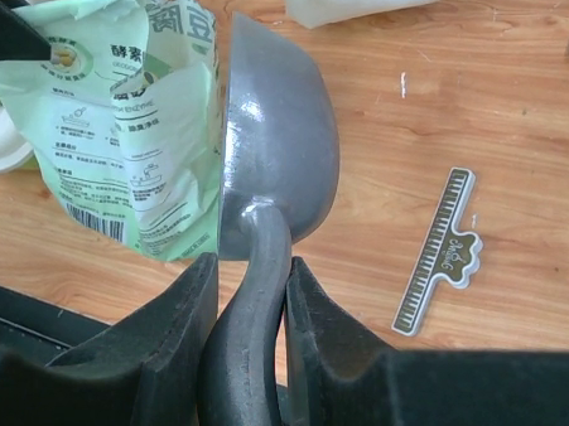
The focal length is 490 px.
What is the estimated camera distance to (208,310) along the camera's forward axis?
0.395 ft

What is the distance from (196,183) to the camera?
0.395 metres

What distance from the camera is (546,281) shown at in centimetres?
39.1

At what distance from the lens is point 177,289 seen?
0.113 meters

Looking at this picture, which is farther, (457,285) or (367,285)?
(367,285)

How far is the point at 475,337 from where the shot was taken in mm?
398

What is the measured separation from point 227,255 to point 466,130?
1.138 ft

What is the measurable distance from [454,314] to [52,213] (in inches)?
17.39

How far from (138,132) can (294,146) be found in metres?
0.224

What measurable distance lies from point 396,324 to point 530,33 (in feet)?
0.933

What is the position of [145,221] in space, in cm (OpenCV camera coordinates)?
(-11.3, 0.7, 39.6)

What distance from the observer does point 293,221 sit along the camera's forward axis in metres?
0.155

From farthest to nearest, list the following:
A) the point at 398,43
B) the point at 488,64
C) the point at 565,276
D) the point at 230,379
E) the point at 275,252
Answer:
1. the point at 398,43
2. the point at 488,64
3. the point at 565,276
4. the point at 275,252
5. the point at 230,379

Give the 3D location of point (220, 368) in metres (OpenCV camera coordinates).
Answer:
(-0.013, 0.031, 0.098)

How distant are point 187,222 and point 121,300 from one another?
14.8cm

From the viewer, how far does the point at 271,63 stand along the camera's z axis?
160 mm

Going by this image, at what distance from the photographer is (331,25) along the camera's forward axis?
0.500 m

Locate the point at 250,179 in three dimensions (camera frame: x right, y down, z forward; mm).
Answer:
(-10, -10, 147)

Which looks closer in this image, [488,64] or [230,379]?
[230,379]

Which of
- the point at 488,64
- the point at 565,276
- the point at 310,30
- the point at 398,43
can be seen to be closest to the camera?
the point at 565,276

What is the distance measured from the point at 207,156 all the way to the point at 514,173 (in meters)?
0.257

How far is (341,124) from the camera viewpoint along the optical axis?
18.65 inches

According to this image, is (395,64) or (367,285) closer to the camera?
(367,285)
